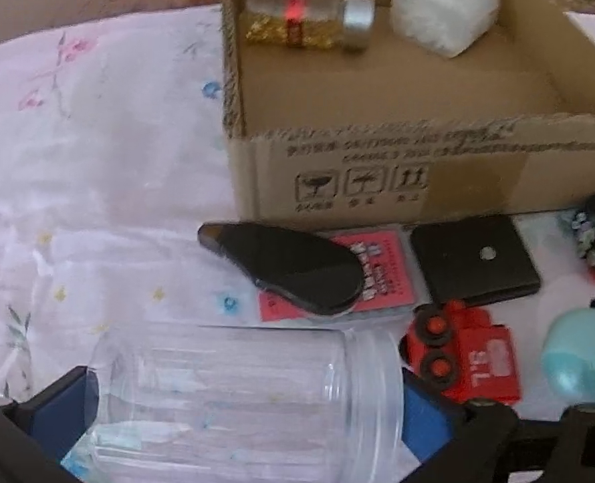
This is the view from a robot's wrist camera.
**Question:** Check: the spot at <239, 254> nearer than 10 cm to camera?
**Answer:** Nope.

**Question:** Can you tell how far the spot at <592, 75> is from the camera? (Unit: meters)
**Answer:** 0.29 m.

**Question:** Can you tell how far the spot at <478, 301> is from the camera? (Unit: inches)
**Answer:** 10 in.

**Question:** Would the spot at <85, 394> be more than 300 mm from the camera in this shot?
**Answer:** Nope.

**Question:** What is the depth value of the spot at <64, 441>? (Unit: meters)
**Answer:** 0.11 m.

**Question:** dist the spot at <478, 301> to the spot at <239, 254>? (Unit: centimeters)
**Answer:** 13 cm.

